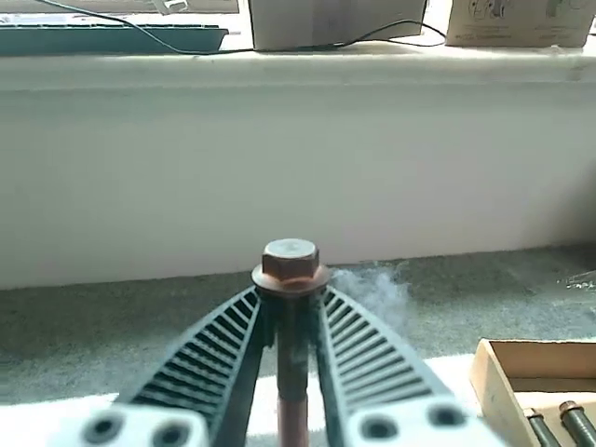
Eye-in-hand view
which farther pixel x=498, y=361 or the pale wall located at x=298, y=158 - The pale wall located at x=298, y=158
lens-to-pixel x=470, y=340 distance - 45.5 cm
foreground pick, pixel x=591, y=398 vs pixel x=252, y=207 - Pixel x=591, y=398
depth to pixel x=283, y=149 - 48.1 cm
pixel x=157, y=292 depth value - 51.3 cm
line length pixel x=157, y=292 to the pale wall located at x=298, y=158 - 23.6 cm
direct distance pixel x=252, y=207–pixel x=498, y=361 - 30.7 cm
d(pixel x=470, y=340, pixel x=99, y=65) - 45.7 cm
